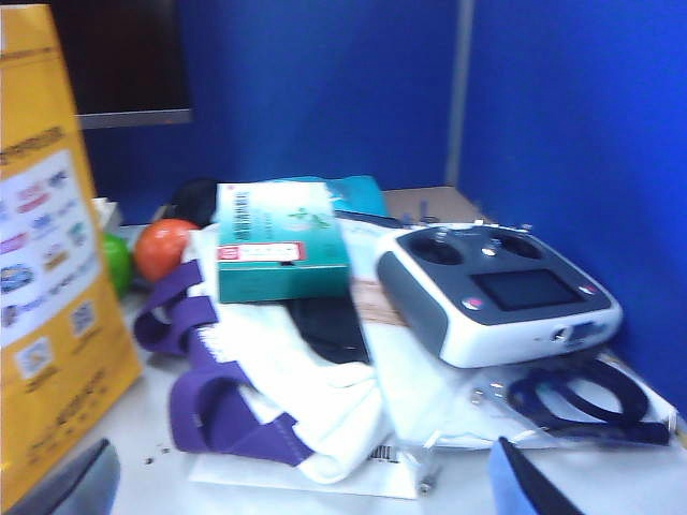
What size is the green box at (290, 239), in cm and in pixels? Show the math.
Physical span ≈ 10.3 cm
Edge pixels: (218, 243), (340, 237)
Span in pixels = √((340 - 218)² + (243 - 237)²) = 122 px
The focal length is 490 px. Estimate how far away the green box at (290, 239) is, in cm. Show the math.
Distance from the camera = focal length · physical span / span in pixels = 490 · 10.3 / 122 = 41.4 cm
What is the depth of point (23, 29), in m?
0.26
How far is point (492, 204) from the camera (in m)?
0.62
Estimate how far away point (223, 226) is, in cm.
42.1
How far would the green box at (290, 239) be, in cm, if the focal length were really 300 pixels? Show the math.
Distance from the camera = focal length · physical span / span in pixels = 300 · 10.3 / 122 = 25.3 cm
